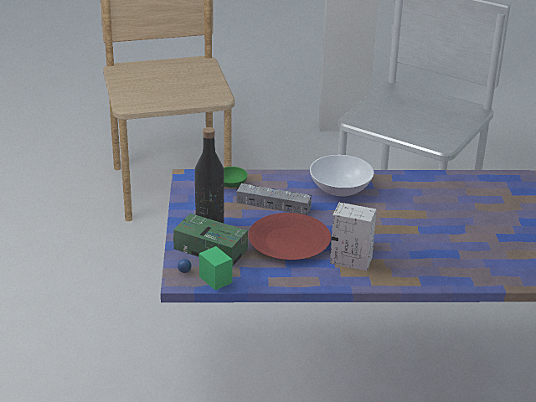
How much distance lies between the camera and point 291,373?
3.226 m

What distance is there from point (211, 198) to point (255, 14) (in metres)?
3.067

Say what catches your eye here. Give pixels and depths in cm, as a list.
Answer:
- bowl [341,174]: 303.8 cm
- box [274,198]: 287.7 cm

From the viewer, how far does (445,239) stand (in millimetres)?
2791

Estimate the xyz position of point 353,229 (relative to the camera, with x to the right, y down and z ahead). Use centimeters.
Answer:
(21.2, 7.2, 261.0)

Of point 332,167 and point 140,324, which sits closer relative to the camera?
point 332,167

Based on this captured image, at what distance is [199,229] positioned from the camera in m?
2.697

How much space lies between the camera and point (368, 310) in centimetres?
349.5

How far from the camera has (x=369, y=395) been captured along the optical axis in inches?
123.94

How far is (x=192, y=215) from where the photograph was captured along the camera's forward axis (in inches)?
108.23

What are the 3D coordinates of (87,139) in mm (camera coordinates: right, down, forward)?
(-766, -261, 4435)

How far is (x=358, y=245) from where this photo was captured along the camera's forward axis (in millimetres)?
2629

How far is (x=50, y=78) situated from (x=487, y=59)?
2190 mm

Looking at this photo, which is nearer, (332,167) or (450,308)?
(332,167)

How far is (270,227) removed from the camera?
9.209ft

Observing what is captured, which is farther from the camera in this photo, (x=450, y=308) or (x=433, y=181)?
(x=450, y=308)

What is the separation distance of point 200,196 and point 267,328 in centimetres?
82.4

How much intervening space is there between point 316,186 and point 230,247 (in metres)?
0.466
